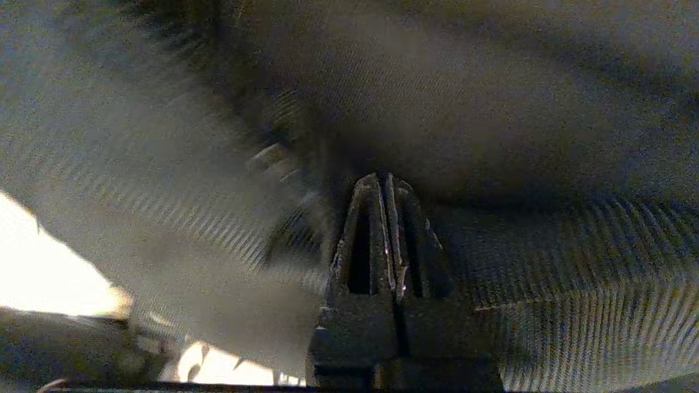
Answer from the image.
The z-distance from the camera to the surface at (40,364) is 25.0 centimeters.
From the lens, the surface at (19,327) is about 26.7 centimeters away.
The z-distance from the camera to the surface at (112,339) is 29.5 centimeters.
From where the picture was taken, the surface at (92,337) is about 28.6 centimeters away.
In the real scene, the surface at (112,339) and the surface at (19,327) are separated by 6.2 centimeters, point to point.
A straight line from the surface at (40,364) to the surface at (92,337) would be 3.8 centimeters long.
